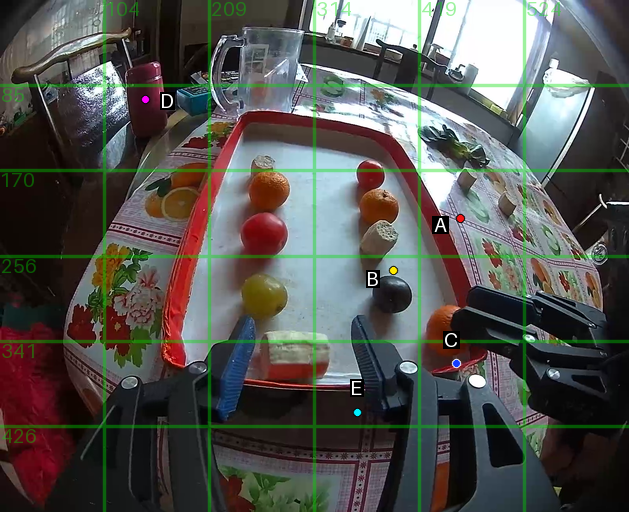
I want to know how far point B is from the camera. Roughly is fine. About 188 millimeters from the camera.
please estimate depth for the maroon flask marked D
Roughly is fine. It's 271 millimeters away.
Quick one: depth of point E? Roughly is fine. Maybe 122 millimeters.
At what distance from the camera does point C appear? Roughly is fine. That's 143 millimeters.
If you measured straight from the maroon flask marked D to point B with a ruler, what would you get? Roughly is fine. The distance is about 436 millimeters.
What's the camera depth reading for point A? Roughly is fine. Approximately 258 millimeters.
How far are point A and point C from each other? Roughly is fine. Roughly 194 millimeters in a straight line.
